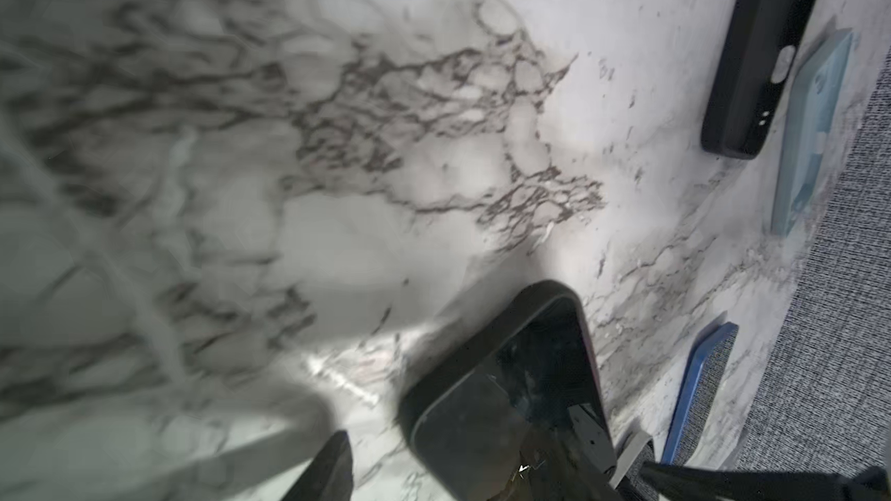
How far ahead of the fingertips, along the gripper's axis, is the light blue case @ [815, 91] in cm?
=> 20.7
Where do I need to move, side to side and up and down, to be pointing at the light blue case @ [815, 91] in cm? Positive means left and up.
=> (-26.8, +7.4)
